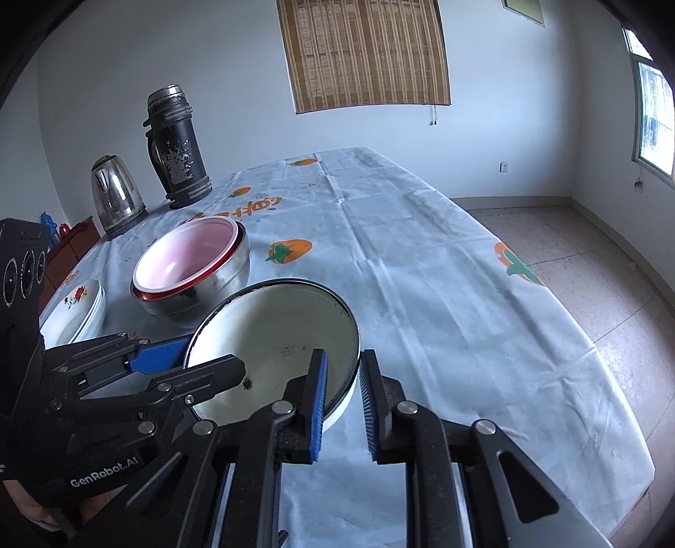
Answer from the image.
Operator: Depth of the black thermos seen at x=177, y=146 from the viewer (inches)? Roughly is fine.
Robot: About 18 inches from the camera.
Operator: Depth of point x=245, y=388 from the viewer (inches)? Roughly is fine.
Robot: About 6 inches from the camera.
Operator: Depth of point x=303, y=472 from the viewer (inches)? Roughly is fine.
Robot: About 5 inches from the camera.
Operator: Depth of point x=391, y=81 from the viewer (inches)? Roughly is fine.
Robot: About 54 inches from the camera.
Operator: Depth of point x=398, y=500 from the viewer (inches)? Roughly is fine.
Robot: About 4 inches from the camera.
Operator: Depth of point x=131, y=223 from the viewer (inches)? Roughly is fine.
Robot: About 22 inches from the camera.
